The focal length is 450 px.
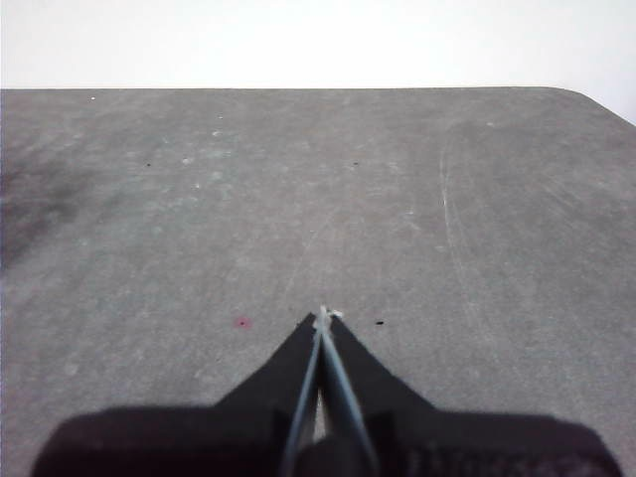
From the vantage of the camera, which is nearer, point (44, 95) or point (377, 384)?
point (377, 384)

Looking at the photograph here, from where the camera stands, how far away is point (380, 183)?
17.87 inches

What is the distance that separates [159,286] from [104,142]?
296mm

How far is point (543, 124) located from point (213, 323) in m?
0.511

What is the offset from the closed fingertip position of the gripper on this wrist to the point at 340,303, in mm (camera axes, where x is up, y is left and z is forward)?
(-20, -10, 174)

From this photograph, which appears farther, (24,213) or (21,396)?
(24,213)

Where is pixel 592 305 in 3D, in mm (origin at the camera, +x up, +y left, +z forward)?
(-47, -182, 308)

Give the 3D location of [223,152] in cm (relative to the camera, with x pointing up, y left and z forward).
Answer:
(9.7, 11.8, 51.2)

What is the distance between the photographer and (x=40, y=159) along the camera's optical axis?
1.614ft

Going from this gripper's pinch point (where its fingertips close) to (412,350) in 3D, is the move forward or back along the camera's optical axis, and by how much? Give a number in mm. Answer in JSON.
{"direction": "forward", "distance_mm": 140}

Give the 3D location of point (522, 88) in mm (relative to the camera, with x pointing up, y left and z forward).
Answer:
(240, -318, 730)

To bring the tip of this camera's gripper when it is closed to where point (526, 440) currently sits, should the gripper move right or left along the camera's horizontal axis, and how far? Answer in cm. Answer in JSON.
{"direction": "right", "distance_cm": 2.4}

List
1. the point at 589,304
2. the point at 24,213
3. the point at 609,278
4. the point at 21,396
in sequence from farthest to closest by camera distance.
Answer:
the point at 24,213 > the point at 609,278 > the point at 589,304 > the point at 21,396

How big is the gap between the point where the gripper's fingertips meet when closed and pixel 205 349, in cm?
16.4

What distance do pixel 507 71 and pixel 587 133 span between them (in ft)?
0.630

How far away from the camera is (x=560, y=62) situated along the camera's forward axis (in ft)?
2.267

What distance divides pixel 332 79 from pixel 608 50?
0.420m

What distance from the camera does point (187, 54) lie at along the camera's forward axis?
678mm

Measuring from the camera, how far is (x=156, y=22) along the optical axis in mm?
651

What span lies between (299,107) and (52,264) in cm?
40.7

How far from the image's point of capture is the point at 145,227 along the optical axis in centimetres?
38.4

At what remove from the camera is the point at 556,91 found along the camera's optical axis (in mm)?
716

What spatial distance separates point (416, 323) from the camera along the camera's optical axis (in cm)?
29.3

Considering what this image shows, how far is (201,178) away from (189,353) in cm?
23.4

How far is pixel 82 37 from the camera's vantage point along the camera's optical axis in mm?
662

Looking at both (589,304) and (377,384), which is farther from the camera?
(589,304)

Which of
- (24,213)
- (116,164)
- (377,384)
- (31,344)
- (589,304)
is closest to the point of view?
(377,384)
